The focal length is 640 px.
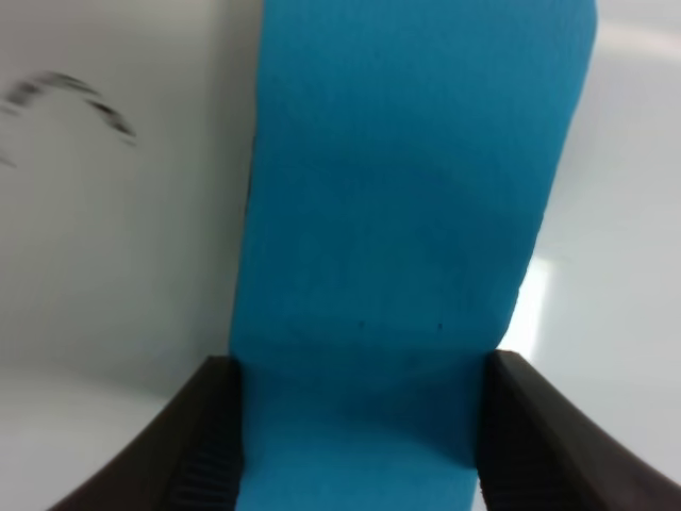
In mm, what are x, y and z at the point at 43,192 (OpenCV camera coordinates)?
(-50, -11, 110)

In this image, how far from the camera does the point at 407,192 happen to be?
0.352 ft

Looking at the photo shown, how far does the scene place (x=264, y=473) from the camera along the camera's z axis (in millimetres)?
120

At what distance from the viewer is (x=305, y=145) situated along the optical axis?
0.341ft

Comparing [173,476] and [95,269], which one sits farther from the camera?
[95,269]

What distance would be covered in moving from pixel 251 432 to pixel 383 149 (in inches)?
2.21

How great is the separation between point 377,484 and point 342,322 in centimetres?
3.3

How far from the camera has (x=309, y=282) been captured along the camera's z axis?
111 mm

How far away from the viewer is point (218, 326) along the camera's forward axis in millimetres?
123

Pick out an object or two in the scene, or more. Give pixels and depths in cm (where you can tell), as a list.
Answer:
- eraser [415, 212]: 10.8 cm
- blurred dark stroke [110, 115]

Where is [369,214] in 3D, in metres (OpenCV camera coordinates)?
(0.005, -0.008, 0.108)

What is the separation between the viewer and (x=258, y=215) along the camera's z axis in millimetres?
107

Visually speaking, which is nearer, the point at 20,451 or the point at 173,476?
the point at 173,476

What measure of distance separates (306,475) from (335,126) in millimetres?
64

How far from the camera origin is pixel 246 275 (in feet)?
0.36

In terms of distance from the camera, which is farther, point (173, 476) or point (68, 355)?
point (68, 355)

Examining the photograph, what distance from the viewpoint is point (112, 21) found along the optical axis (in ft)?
0.34

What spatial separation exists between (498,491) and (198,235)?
6.8 cm
